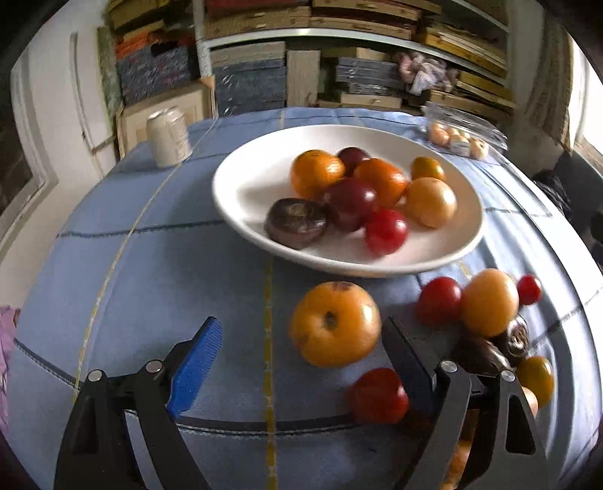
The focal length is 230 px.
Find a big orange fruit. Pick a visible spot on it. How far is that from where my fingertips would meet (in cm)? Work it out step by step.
Where the fingertips would meet: at (302, 317), depth ≈ 13.1 cm
Big orange fruit: at (335, 322), depth ≈ 10.8 cm
Forward = object depth − fingertip depth = 10.8 − 13.1 = -2.3 cm
Right of the fingertips ≈ 1.6 cm
Down from the fingertips ≈ -0.3 cm
Straight-line distance = √(forward² + right² + down²) = √((-2.3)² + 1.6² + (-0.3)²) = 2.8 cm
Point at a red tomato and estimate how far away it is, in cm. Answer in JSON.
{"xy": [377, 397], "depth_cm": 8.5}
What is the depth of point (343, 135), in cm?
28.0
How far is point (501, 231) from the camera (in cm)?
19.1
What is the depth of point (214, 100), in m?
0.968
